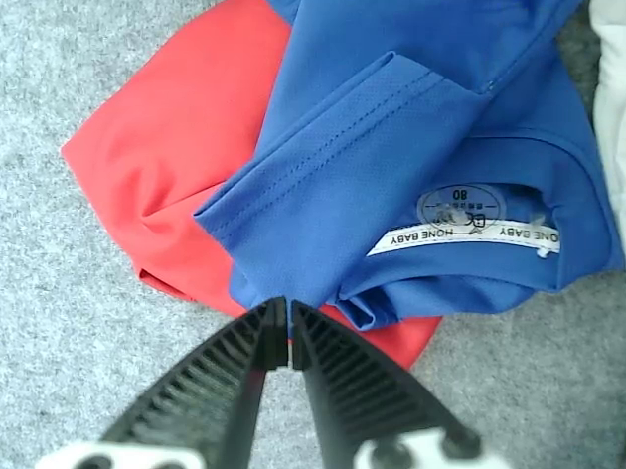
Input: Can you tell me whether the spot at (537,87) or the spot at (120,35) is closer to the camera?
Output: The spot at (537,87)
Input: How much distance separates the camera from the spot at (444,355) in m? No need to be exact.
Output: 0.22 m
Input: I'd like the distance from the camera to the spot at (398,147). In m, please. No need to be exact.
Output: 0.18 m
Input: please estimate depth for the spot at (625,231)
In m, please. No need to be exact.
Output: 0.19 m
